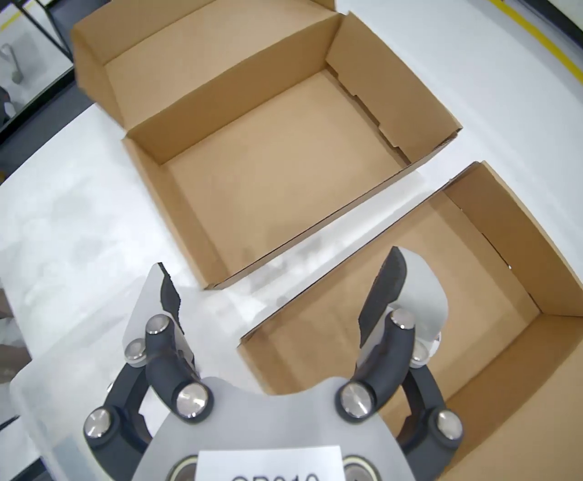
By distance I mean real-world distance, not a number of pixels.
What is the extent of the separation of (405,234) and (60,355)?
1.639 ft

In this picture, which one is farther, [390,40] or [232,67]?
[390,40]

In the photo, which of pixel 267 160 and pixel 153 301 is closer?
pixel 153 301

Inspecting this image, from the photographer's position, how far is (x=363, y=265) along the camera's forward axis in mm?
279

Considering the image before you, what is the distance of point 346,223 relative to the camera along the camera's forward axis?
0.289 metres

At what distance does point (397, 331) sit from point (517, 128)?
458mm

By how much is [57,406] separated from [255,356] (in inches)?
12.04

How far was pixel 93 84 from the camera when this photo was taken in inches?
9.64

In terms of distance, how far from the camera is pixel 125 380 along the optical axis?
0.240 feet

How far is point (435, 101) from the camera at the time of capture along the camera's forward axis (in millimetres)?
234

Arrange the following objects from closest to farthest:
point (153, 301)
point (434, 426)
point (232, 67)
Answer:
point (434, 426)
point (153, 301)
point (232, 67)

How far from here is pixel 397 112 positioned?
270 millimetres

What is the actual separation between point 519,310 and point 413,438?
13.06 inches

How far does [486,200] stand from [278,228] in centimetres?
25.6

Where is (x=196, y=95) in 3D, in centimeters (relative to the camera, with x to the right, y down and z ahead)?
(-10.8, -17.1, 25.7)

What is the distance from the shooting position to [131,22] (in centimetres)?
30.2

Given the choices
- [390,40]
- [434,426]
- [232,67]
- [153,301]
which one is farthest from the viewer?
[390,40]

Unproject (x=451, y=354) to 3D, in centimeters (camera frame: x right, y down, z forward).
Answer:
(20.4, 14.4, 25.9)

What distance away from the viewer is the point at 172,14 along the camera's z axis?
31.5 cm

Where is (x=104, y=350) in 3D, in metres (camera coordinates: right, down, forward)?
(-0.240, 0.150, 0.277)

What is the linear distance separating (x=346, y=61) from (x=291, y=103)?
0.094 m

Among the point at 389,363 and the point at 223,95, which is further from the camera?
the point at 223,95

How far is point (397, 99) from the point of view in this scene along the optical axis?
0.864 ft
